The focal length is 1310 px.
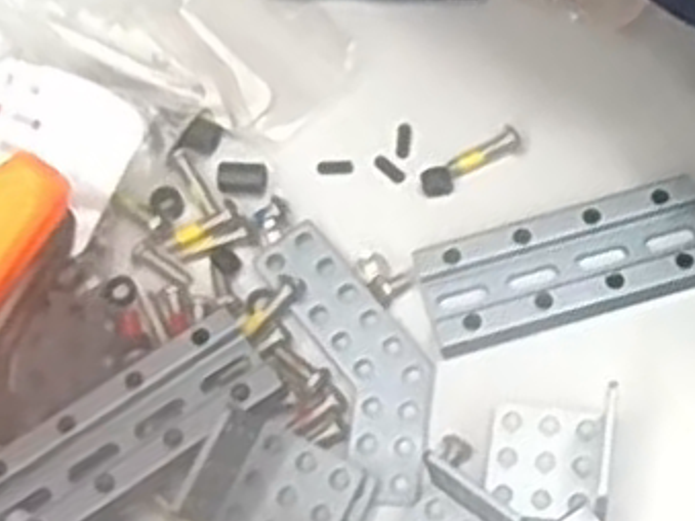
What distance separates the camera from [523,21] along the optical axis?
0.311 m

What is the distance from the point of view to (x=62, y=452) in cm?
27.9

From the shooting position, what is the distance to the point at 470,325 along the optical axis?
0.279 m

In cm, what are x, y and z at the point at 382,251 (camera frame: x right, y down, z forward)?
(0.8, -0.2, 29.5)

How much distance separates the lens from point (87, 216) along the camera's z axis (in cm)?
29.0

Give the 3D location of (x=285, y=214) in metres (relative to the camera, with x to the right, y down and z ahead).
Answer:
(-0.013, -0.010, 0.300)

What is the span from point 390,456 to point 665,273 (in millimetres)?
71

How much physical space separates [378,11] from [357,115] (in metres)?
0.027

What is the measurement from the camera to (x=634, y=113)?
0.984 ft

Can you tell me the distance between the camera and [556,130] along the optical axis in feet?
0.990

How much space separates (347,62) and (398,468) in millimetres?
99

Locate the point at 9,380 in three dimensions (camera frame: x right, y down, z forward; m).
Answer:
(-0.068, 0.024, 0.275)

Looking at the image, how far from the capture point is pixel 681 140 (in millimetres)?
296

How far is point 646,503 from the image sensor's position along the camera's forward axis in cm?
26.5

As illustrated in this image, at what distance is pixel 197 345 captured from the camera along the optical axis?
0.926 feet

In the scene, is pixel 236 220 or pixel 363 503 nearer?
pixel 363 503

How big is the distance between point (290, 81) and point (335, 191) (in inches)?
1.22

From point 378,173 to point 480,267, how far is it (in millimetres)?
35
